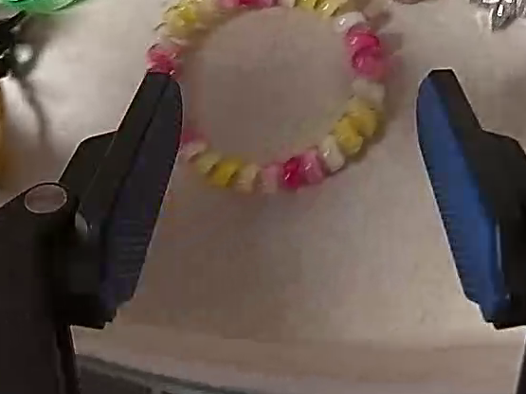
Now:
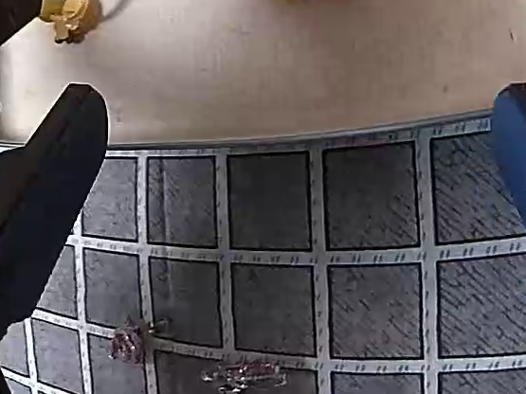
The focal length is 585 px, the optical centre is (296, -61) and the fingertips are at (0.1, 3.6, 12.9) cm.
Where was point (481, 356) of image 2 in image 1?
out of view
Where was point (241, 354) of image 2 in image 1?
out of view
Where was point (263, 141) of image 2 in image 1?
[202, 381]
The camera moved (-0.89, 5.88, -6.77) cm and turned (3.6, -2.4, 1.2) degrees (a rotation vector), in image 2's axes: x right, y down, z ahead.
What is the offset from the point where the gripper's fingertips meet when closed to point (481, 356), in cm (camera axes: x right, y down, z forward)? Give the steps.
Same point in image 1: out of view, so can't triangulate
Estimated depth ≈ 15.1 cm
Right of the camera ≈ 6.2 cm
Down from the camera ≈ 13.9 cm
From the fingertips = (right, down, depth) - fingertips = (6.2, 13.9, 15.1) - (0.1, 3.6, 12.9) = (6.1, 10.3, 2.2) cm
If I closed now, would that point be between the fingertips? no
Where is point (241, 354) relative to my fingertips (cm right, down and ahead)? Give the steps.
Same point in image 1: out of view, so can't triangulate
Estimated depth ≈ 18.2 cm
Right of the camera ≈ -2.1 cm
Down from the camera ≈ 15.9 cm
From the fingertips = (right, down, depth) - fingertips = (-2.1, 15.9, 18.2) - (0.1, 3.6, 12.9) = (-2.2, 12.3, 5.3) cm
If I closed now, would that point be between the fingertips? no
